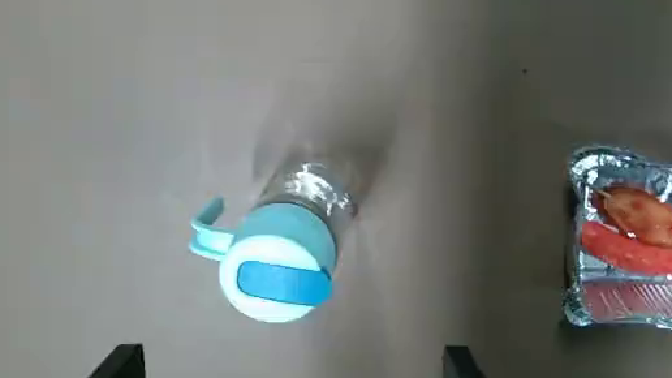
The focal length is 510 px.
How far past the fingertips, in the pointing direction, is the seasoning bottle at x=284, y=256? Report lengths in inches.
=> 5.0
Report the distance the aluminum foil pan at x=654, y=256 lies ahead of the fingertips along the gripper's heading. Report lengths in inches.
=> 11.9
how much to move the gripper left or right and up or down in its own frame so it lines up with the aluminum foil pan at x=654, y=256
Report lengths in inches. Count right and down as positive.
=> [+12.0, +1.9]
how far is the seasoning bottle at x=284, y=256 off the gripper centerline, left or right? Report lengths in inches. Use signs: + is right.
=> -0.6
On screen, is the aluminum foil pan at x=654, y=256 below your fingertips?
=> no
